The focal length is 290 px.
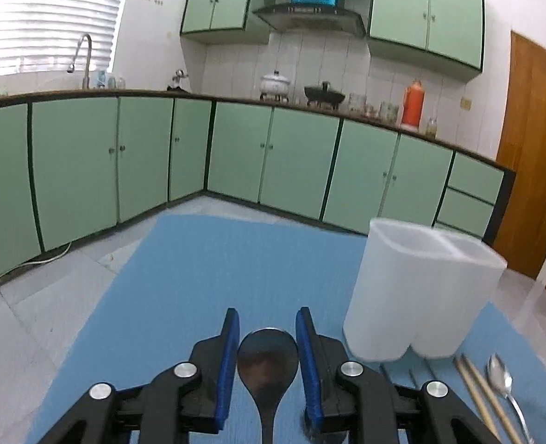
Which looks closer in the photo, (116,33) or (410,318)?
(410,318)

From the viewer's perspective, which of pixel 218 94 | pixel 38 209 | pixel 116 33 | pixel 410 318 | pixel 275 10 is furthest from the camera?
pixel 218 94

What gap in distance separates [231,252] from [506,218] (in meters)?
2.456

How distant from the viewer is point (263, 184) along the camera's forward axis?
2.000 meters

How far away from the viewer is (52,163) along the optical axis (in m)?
0.947

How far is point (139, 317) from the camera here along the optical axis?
0.812 feet

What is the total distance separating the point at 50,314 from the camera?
0.763 m

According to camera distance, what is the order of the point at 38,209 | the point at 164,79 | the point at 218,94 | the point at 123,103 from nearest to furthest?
the point at 38,209, the point at 123,103, the point at 164,79, the point at 218,94

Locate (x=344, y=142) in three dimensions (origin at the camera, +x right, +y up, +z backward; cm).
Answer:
(44.4, 50.0, -169.4)

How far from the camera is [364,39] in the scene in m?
1.858

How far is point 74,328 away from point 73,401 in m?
0.840

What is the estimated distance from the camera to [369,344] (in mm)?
237

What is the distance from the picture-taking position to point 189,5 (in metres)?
1.844

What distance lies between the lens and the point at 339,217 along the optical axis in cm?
185.3

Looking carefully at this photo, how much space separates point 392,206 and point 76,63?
7.155 feet

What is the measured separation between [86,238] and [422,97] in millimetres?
2122

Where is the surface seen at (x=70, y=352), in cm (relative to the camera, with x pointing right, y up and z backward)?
(-17.9, -11.2, -18.3)

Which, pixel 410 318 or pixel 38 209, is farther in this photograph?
pixel 38 209

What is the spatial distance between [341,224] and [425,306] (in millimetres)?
1673

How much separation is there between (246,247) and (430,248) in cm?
26.2

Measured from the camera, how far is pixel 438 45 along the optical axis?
1.324 m

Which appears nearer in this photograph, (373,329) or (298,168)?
(373,329)

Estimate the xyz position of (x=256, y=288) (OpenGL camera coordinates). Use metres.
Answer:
(-0.019, -0.078, -0.329)
